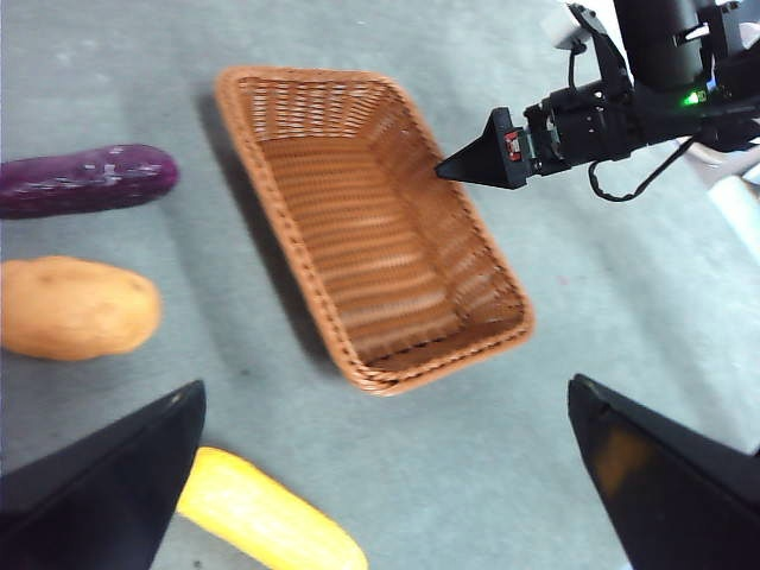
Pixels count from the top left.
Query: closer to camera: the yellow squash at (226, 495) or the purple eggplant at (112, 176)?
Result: The yellow squash.
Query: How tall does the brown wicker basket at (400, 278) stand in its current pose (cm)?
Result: 6.5 cm.
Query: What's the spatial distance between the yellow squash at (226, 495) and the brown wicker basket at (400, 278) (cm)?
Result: 24.9 cm.
